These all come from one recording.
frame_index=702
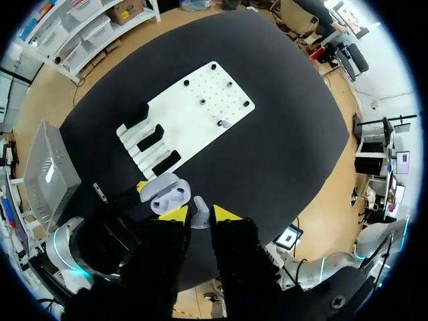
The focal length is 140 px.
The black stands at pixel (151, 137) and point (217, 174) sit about 6.3 inches from each other.
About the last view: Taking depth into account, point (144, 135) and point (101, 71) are 56.0 inches apart.
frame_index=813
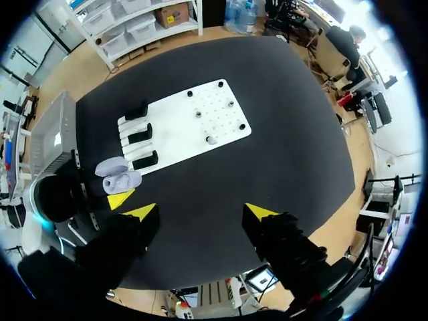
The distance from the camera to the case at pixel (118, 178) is 5.6 inches.
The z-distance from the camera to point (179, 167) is 11.8 inches.
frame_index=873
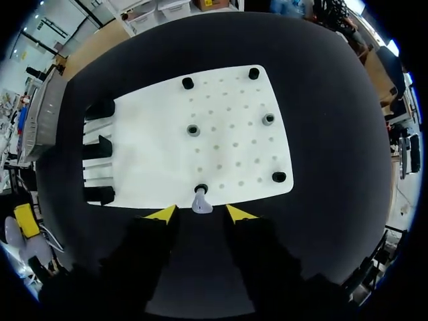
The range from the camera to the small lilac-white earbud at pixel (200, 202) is 4.5 inches.
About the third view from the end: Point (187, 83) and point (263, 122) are 7.9 inches apart.
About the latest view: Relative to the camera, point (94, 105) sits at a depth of 5.7 inches.
